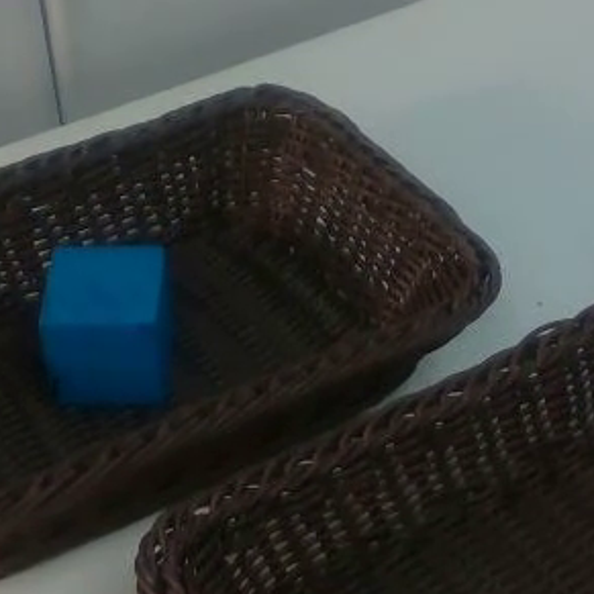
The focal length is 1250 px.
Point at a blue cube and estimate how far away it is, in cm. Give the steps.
Position in the image: (107, 325)
Opposite edges: (103, 245), (108, 406)
Apparent span = √((108 - 103)² + (406 - 245)²) = 161 px
True span ≈ 7.0 cm
Depth = focal length × true span / apparent span = 1250 × 7.0 / 161 = 54.3 cm
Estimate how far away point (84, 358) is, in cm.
52.7
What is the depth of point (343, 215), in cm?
60.3
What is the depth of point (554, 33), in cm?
78.5
